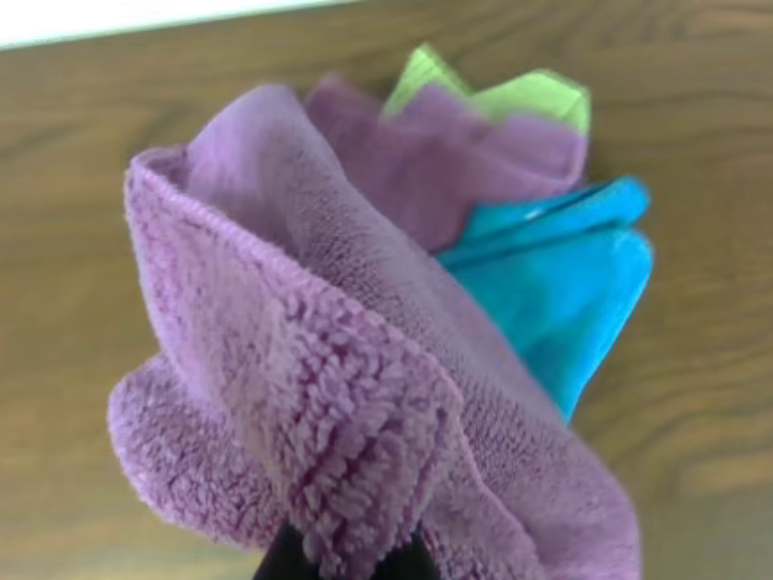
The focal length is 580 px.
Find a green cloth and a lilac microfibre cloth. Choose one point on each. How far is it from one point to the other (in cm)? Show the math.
Green cloth: at (541, 95), depth: about 34.9 cm
Lilac microfibre cloth: at (433, 162), depth: about 33.7 cm
Offset in the image plane: about 8.0 cm
Depth offset = 34.9 - 33.7 = 1.2 cm
Straight-line distance = sqrt(offset in the image plane^2 + depth offset^2) = sqrt(8.0^2 + 1.2^2) = 8.1 cm
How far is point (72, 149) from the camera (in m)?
0.359
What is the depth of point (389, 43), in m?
0.380
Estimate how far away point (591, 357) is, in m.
0.306
